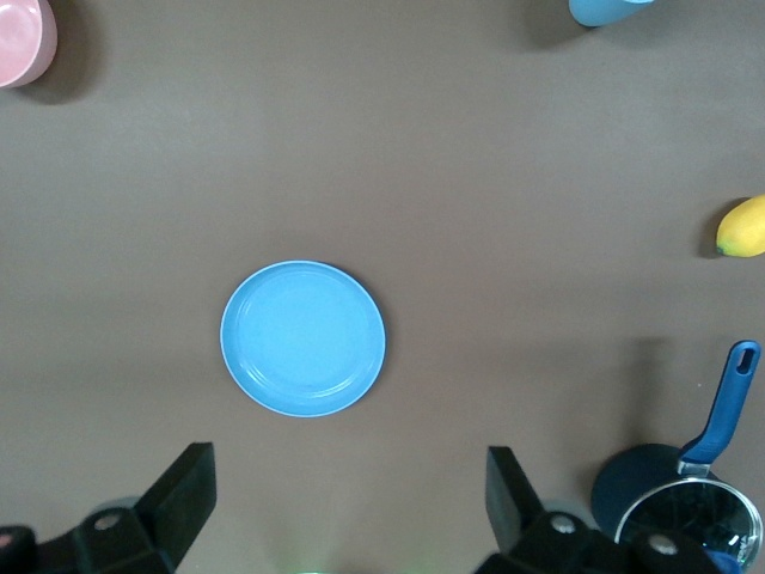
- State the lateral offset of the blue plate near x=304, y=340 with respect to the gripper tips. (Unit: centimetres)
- left: 8.6 centimeters
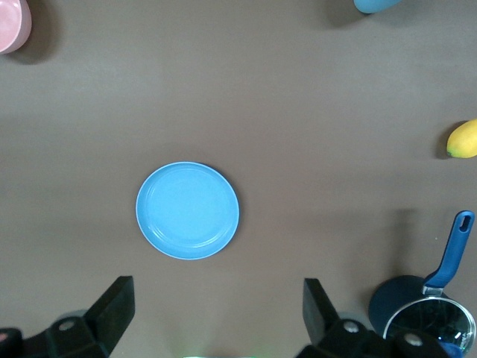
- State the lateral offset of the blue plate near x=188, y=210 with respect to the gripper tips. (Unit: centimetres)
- left: 8.9 centimeters
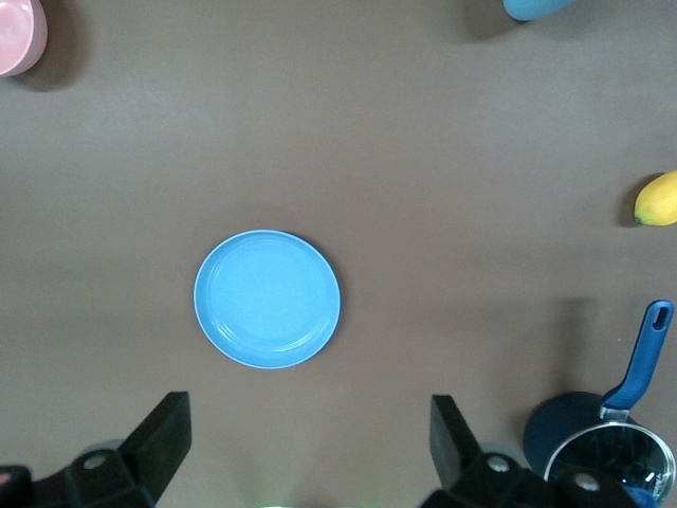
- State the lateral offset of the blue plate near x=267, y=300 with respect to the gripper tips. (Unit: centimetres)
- left: 8.9 centimeters
